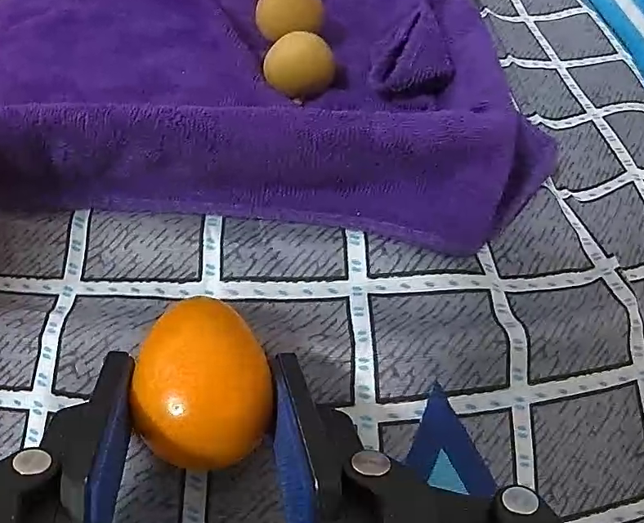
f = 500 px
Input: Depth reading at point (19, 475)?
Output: 7 cm.
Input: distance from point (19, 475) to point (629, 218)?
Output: 20 cm.
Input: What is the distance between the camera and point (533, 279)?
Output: 15 cm.
